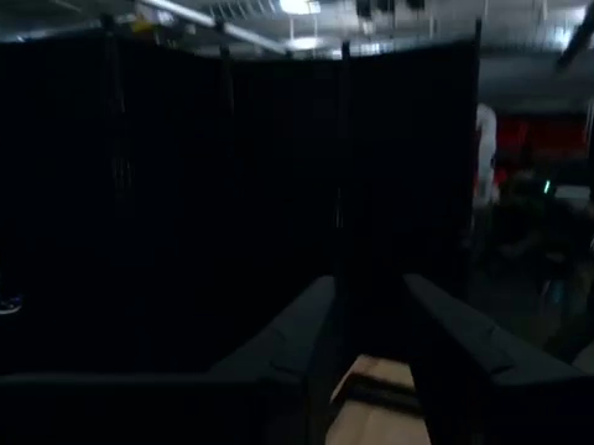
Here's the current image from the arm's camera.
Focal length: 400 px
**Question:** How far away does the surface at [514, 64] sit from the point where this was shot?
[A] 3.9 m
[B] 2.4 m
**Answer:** [A]

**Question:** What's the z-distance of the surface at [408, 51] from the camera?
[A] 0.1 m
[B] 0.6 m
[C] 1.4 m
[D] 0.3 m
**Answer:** [C]

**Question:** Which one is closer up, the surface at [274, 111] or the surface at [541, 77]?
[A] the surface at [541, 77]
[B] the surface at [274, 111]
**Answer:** [B]

